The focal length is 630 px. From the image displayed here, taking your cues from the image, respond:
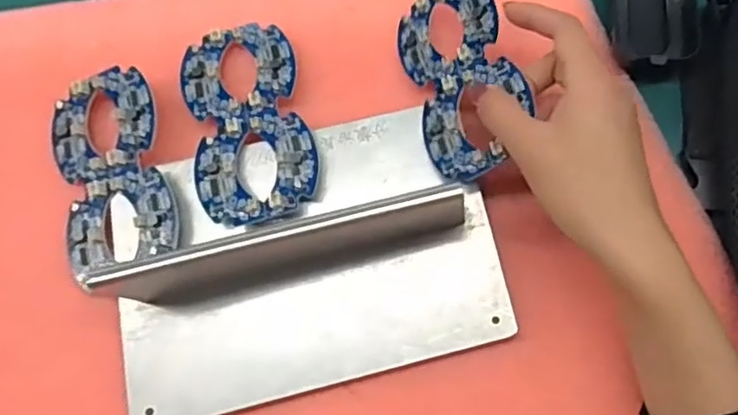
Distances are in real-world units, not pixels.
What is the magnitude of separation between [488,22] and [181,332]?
236 mm

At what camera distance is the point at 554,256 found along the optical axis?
1.125 feet

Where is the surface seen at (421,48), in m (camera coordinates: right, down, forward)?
(0.033, -0.096, 0.378)

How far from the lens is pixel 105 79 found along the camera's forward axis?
0.396m

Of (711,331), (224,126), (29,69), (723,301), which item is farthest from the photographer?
(29,69)

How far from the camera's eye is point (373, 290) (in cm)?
34.6

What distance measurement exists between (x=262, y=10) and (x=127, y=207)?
14.5cm

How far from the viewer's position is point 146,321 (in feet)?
1.188

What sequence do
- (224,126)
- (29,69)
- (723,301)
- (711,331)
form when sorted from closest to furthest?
(711,331), (723,301), (224,126), (29,69)

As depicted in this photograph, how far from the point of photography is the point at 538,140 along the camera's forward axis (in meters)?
0.288

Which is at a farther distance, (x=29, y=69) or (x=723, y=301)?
(x=29, y=69)

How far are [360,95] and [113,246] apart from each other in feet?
0.511

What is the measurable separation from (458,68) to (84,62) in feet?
0.770

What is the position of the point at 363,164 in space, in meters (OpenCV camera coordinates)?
(-0.001, -0.025, 0.369)

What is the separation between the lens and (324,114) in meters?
0.377

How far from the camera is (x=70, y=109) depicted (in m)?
0.402

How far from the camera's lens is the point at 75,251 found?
1.245ft

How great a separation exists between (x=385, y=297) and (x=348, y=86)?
12.8 cm

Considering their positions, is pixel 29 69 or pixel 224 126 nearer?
pixel 224 126

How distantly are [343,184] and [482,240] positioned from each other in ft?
0.280

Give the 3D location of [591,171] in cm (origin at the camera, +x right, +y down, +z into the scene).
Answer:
(10.1, -1.6, 27.6)

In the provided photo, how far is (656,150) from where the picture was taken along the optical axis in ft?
1.142

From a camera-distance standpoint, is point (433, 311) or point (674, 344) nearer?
point (674, 344)
